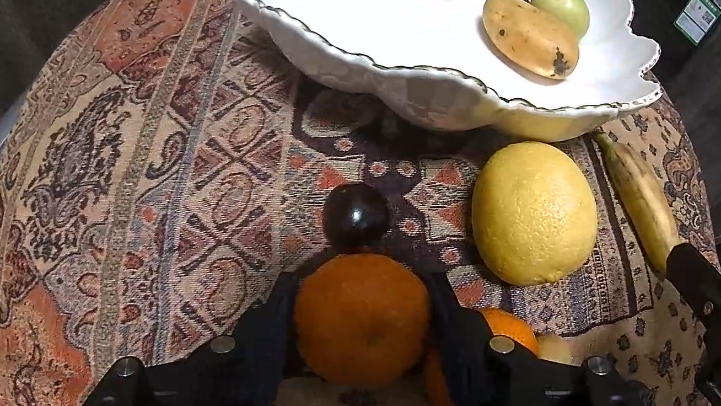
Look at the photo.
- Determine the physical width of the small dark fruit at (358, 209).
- 28 mm.
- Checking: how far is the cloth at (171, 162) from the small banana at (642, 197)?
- 263 mm.
